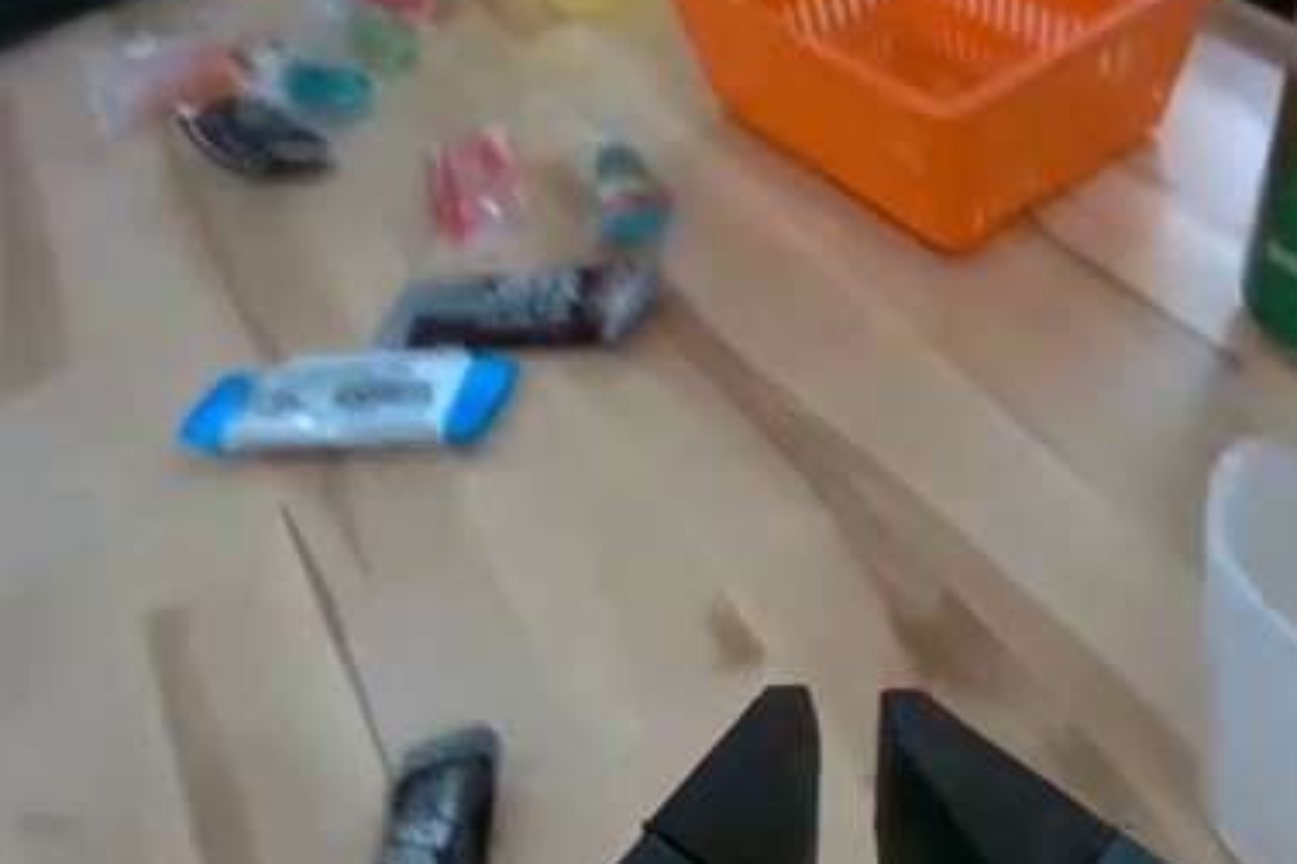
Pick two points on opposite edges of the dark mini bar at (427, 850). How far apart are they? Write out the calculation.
Physical span: about 2.1 cm
Edges: (380, 844), (485, 858)
Span in pixels = sqrt((485 - 380)^2 + (858 - 844)^2) = 106 px
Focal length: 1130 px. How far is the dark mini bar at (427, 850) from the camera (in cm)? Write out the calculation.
Distance = focal length * physical span / span in pixels = 1130 * 2.1 / 106 = 22.4 cm
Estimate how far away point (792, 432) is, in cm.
29.7
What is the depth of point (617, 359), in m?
0.327
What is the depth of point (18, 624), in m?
0.300
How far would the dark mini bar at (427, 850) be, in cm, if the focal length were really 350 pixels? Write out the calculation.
Distance = focal length * physical span / span in pixels = 350 * 2.1 / 106 = 6.9 cm
